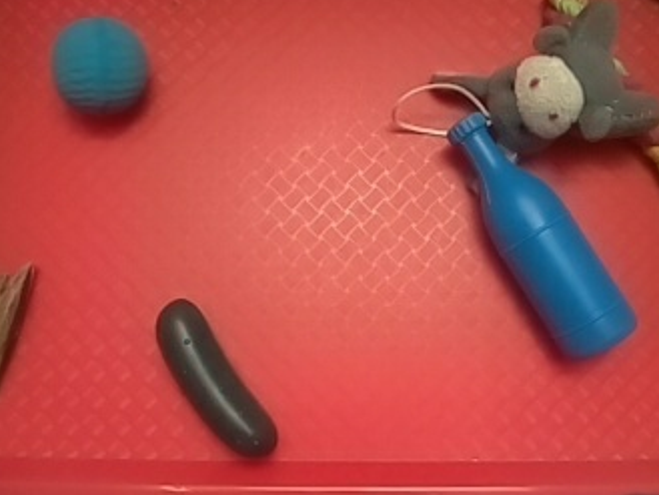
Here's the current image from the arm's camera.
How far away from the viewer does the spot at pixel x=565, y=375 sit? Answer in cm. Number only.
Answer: 27.6
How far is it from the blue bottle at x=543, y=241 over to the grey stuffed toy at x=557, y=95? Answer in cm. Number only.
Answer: 5.8
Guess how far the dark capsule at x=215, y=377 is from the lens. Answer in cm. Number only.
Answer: 25.7
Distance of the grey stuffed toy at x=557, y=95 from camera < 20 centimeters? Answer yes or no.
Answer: No.
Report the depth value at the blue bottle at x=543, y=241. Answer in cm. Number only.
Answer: 26.1
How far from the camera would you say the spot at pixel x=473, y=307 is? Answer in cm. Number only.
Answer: 28.2
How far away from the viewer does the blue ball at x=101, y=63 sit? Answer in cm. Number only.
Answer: 27.4
